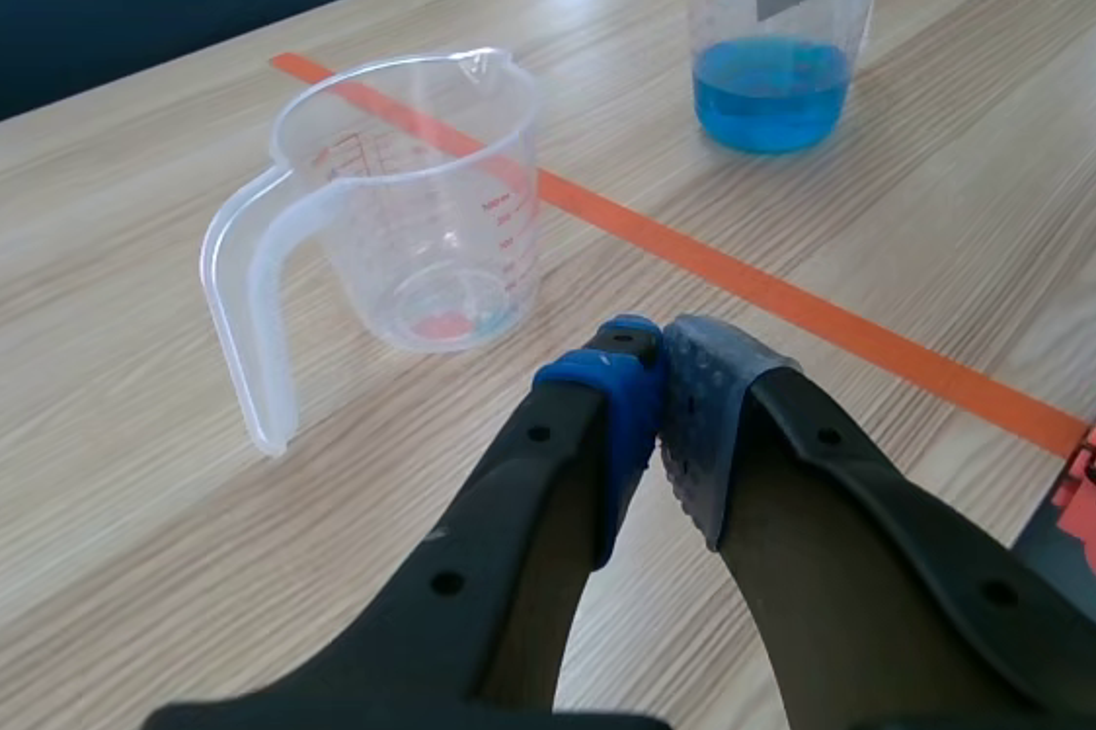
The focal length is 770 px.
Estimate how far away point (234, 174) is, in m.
0.416
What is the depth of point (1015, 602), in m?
0.067
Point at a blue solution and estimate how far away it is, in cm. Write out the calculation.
Location: (769, 94)
Opposite edges: (695, 94), (845, 94)
Span in the image = 845 - 695 = 150 px
Actual span ≈ 7.4 cm
Distance = focal length · actual span / span in the image = 770 · 7.4 / 150 = 38.0 cm
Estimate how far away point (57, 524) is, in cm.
25.2
